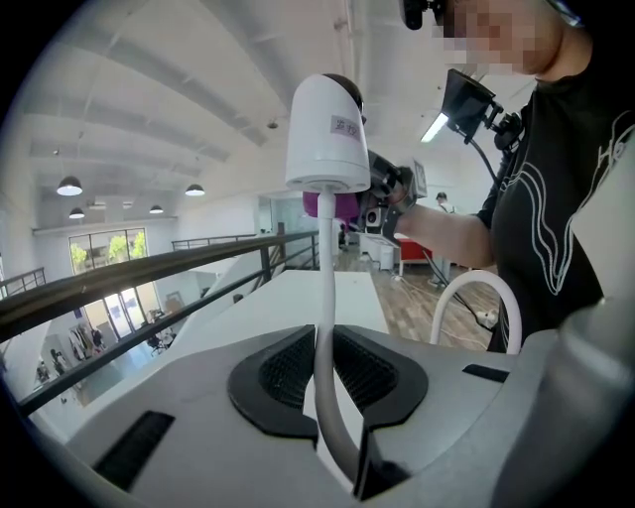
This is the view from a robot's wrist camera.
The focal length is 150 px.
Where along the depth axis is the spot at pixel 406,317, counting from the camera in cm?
~182 centimeters.
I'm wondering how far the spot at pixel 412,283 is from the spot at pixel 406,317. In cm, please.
~125 centimeters.
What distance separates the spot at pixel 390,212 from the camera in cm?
~21 centimeters.
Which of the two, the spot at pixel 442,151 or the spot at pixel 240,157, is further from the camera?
The spot at pixel 240,157.
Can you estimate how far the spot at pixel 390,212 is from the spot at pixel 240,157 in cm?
~625 centimeters.
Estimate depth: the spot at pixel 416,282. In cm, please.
~285 centimeters.
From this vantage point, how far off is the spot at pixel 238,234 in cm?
~524 centimeters.
